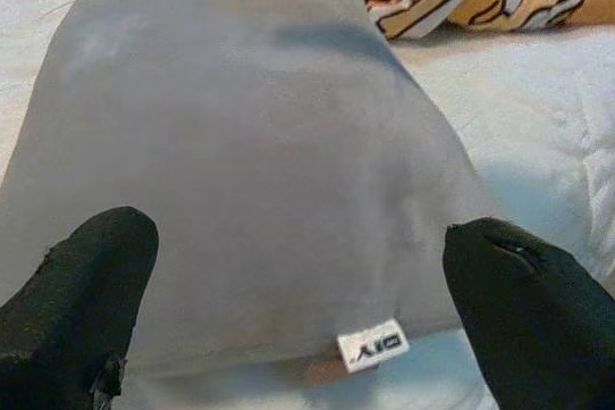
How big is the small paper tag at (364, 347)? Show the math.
True span ≈ 2.8 cm
Endpoints: (341, 355), (404, 335)
Apparent span = sqrt((404 - 341)^2 + (355 - 335)^2) = 66 px
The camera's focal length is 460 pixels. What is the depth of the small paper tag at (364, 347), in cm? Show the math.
Depth = focal length * true span / apparent span = 460 * 2.8 / 66 = 19.5 cm
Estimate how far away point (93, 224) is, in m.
0.092
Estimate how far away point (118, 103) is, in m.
0.209
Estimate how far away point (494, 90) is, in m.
0.424
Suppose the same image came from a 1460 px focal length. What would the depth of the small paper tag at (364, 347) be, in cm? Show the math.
Depth = focal length * true span / apparent span = 1460 * 2.8 / 66 = 61.9 cm
